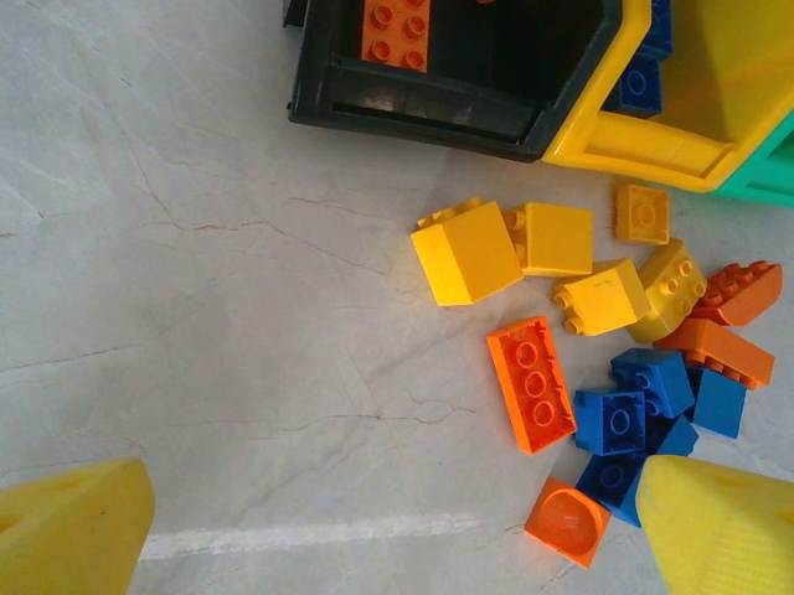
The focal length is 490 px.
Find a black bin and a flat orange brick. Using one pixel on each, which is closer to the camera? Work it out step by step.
Black bin: at (410, 105), depth ~ 20.0 cm
Flat orange brick: at (530, 383), depth ~ 25.1 cm
Comparison: 20.0 < 25.1
Closer: black bin
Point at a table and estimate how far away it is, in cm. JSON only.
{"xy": [187, 248], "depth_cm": 20.0}
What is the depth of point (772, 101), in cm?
24.6
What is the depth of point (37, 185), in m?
0.181
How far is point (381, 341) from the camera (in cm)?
23.0
